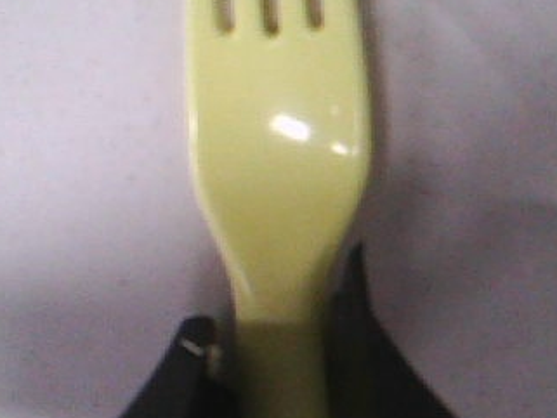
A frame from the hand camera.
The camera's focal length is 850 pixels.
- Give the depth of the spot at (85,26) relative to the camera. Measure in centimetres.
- 12.0 cm
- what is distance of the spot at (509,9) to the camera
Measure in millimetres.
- 109 mm
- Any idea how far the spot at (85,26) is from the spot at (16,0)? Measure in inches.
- 0.5 in
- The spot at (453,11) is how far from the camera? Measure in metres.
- 0.109 m
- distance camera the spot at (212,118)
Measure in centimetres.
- 11.0 cm
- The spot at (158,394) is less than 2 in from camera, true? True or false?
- false
